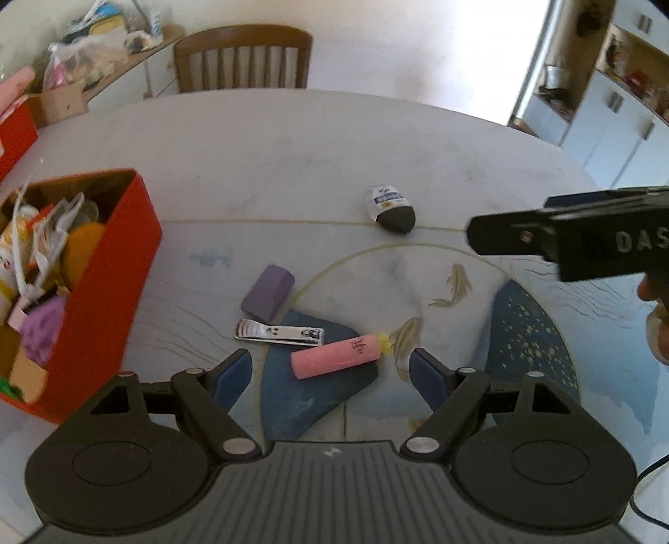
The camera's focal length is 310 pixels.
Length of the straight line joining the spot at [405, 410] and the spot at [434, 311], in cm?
7.7 cm
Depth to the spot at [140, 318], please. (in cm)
19.0 cm
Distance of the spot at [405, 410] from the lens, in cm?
17.4 cm
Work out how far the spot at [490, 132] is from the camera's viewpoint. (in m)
0.420 m
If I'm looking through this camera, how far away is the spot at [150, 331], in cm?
18.6 cm
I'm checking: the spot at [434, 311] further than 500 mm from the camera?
nope
